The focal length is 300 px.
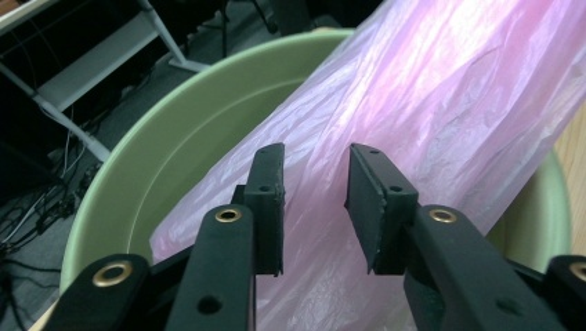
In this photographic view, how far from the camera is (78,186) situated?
4.569ft

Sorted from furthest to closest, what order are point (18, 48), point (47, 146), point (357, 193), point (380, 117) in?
point (47, 146)
point (18, 48)
point (380, 117)
point (357, 193)

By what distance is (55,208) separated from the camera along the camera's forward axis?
4.752 feet

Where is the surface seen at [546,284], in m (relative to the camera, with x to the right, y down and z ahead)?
(0.051, 0.024, 0.060)

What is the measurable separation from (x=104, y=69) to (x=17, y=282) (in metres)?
1.109

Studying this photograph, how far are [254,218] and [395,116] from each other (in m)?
0.079

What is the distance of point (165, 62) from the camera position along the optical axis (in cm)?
206.3

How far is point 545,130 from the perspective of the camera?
119mm

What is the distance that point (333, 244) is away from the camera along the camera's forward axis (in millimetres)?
113

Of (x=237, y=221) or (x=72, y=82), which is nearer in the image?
(x=237, y=221)

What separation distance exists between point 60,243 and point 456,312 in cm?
170.3

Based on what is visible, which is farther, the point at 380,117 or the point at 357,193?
the point at 380,117

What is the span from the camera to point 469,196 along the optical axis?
10.8 cm

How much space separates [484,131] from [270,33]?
2.003 metres

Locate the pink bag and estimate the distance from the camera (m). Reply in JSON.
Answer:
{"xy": [442, 104], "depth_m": 0.128}

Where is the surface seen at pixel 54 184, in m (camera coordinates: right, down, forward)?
(-1.138, 0.088, 1.419)

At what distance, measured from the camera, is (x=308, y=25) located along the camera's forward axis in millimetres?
1540

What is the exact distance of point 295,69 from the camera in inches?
8.57
